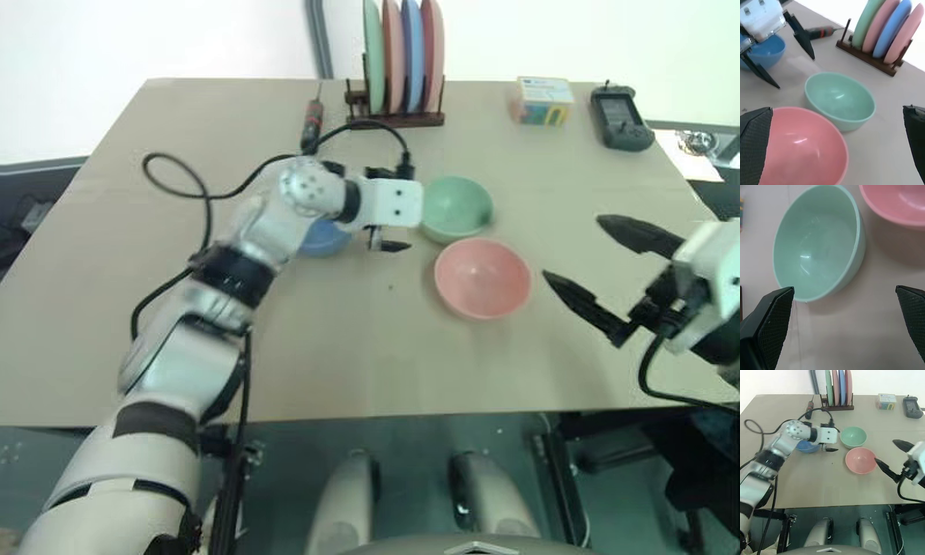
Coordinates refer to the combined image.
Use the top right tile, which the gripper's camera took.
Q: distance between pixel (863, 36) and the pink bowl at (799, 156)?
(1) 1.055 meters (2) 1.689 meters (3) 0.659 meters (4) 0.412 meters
4
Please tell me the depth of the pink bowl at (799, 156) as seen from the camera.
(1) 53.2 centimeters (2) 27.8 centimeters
2
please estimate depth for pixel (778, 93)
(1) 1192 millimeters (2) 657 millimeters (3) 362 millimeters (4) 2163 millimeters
3
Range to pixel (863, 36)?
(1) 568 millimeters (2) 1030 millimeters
1
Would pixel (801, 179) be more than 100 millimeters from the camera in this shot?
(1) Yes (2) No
1
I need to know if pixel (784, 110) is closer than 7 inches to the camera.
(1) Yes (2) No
2
